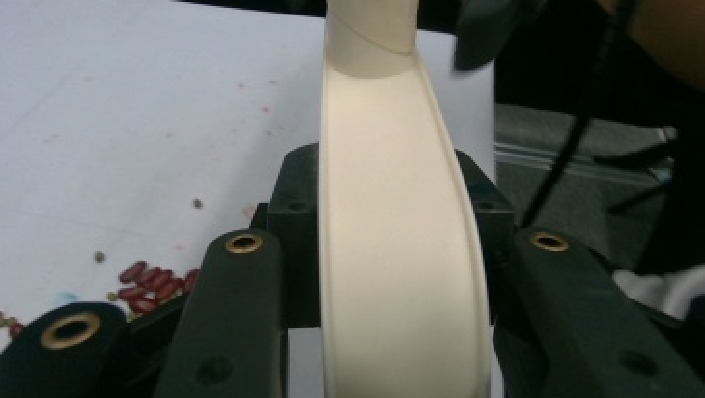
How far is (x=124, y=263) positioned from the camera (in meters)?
0.23

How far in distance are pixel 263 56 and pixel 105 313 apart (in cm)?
35.3

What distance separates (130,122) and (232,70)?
0.10 meters

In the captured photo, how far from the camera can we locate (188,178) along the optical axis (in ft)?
0.92

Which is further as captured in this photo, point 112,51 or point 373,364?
point 112,51

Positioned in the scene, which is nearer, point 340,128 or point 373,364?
point 373,364

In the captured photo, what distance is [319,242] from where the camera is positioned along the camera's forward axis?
0.07 metres

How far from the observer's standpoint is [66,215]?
25.4 cm

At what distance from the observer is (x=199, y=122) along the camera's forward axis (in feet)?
1.04

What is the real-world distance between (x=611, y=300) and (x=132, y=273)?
0.23 meters

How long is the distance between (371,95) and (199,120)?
255mm

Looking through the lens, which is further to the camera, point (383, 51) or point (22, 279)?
point (22, 279)

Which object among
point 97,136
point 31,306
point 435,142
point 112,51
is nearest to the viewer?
point 435,142

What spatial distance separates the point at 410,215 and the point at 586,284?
0.100ft

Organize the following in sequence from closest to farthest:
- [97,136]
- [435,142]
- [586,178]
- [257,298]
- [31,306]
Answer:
[257,298], [435,142], [31,306], [97,136], [586,178]

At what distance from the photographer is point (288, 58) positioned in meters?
0.38

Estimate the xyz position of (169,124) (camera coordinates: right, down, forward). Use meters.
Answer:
(-0.137, -0.056, 0.314)

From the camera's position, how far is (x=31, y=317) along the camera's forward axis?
0.21 meters

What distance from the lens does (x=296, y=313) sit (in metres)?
0.08

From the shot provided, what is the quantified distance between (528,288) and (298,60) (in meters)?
0.35

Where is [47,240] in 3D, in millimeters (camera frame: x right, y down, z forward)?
(-178, 24, 242)

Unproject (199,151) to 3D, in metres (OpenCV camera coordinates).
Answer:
(-0.108, -0.033, 0.296)

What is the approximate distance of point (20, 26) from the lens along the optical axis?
0.40m
